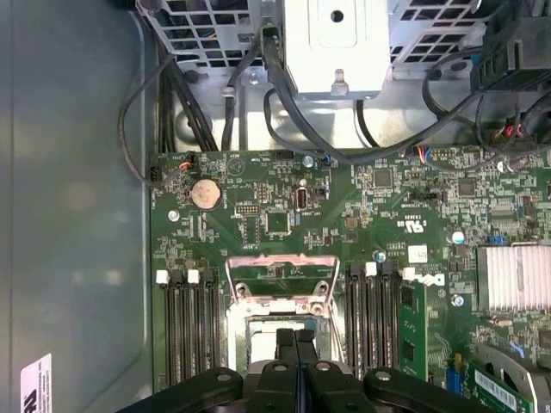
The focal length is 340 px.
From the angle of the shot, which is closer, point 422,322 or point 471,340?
point 422,322

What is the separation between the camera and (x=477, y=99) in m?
0.219

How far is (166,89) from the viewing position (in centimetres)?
25.2

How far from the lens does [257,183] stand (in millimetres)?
238

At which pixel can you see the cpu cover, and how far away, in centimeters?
[284, 260], 23.4 centimeters

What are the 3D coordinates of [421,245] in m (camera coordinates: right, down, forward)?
(0.102, 0.024, 0.235)

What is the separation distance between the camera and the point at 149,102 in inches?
9.51

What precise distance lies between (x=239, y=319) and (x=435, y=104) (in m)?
0.194

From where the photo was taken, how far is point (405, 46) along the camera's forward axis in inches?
8.73

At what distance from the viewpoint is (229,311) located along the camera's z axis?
23.1 cm

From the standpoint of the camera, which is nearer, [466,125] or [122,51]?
[122,51]

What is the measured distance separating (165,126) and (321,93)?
0.139 metres

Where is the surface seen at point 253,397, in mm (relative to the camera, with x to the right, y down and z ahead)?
(-5, 50, 91)

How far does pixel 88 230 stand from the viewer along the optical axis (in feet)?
0.531

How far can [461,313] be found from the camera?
0.765ft

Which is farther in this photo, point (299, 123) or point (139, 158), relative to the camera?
point (139, 158)

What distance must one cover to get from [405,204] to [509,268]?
0.080 meters

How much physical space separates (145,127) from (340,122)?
0.139 metres
